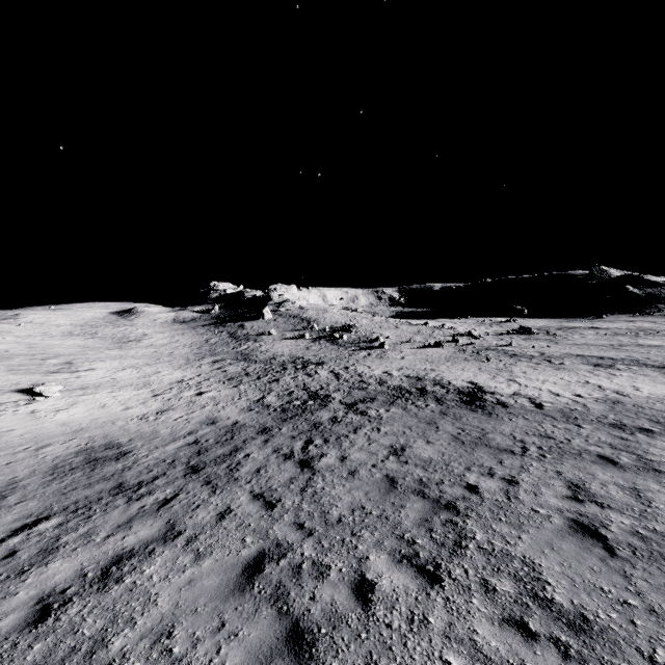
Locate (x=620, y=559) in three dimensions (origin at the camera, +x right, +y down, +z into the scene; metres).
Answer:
(4.40, 3.46, 5.07)

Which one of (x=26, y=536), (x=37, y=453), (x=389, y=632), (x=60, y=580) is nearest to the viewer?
(x=389, y=632)

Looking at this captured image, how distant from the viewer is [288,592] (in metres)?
4.97

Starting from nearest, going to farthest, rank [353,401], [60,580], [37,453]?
[60,580]
[37,453]
[353,401]

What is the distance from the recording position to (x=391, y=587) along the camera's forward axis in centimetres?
487

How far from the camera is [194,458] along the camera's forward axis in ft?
39.9

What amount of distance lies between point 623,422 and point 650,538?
8.86 m

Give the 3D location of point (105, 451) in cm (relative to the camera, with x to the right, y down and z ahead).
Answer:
(-938, 491, 1373)

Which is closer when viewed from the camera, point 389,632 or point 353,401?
point 389,632

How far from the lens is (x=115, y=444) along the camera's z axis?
14711 mm

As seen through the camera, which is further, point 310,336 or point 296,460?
point 310,336

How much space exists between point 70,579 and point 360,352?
3769 cm

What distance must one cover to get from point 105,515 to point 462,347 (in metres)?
41.5

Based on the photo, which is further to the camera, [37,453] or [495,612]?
[37,453]

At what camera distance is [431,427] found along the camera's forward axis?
1338cm

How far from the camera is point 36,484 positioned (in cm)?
1049

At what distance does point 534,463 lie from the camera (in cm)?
900

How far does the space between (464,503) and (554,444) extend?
5.19 m

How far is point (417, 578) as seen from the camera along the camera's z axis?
16.5 ft

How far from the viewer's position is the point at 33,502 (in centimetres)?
917

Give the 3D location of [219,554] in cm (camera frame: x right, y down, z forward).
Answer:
(-207, 407, 610)

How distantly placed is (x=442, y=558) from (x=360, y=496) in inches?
109

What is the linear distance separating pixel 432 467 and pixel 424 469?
27cm
